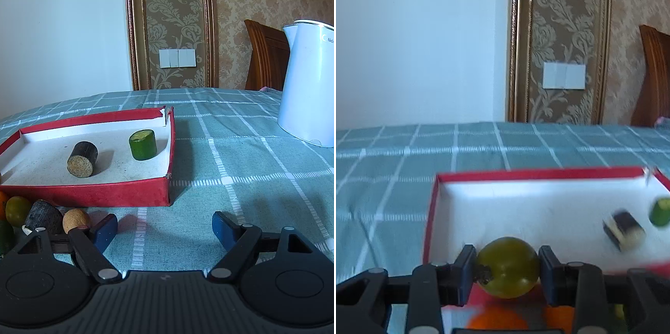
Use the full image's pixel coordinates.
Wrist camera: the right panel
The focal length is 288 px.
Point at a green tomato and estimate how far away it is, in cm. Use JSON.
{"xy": [509, 267], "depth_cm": 13.5}
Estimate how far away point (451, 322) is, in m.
0.206
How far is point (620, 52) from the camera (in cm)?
103.4
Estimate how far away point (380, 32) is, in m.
0.709
